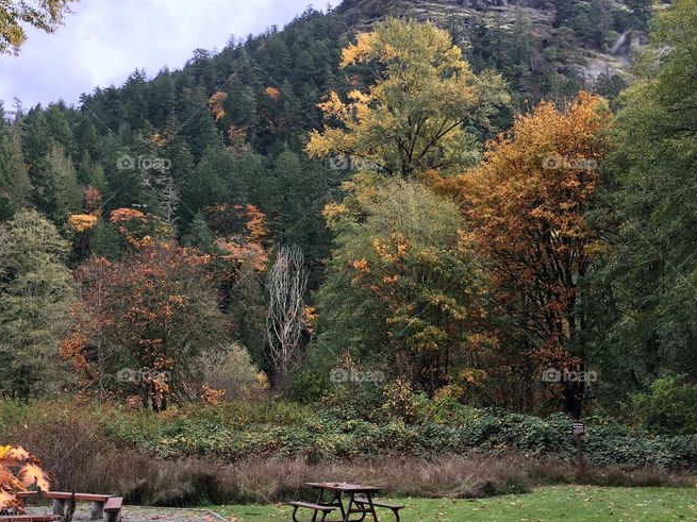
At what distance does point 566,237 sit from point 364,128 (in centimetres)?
857

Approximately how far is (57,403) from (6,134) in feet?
155

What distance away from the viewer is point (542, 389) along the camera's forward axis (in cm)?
2467

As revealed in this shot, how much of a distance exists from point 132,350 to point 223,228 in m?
28.2

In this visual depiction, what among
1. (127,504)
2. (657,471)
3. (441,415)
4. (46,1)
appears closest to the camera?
(46,1)

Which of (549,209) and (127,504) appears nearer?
(127,504)

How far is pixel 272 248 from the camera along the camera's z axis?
47.4 metres

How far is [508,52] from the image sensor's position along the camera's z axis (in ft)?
253

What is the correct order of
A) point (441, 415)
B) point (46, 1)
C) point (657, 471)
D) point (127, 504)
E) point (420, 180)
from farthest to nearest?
point (420, 180)
point (441, 415)
point (657, 471)
point (127, 504)
point (46, 1)

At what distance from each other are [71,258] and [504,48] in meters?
51.9

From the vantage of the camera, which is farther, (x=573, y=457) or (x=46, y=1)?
(x=573, y=457)

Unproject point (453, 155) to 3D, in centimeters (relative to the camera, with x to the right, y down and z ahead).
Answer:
(404, -405, 2798)

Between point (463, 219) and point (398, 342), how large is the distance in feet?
15.9

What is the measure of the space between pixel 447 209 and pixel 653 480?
38.1 ft

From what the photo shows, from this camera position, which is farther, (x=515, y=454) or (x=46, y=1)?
(x=515, y=454)

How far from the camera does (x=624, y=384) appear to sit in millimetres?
23328

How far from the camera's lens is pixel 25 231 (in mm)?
34065

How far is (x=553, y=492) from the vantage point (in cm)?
1406

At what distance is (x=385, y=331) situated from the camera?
2351cm

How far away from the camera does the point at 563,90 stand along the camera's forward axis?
6080cm

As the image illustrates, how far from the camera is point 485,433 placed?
18.0 m

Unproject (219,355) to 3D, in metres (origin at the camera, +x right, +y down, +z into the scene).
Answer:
(-5.02, 3.68, 28.64)

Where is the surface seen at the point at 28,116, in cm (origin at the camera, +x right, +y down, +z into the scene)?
(-3455, -1562, 7781)
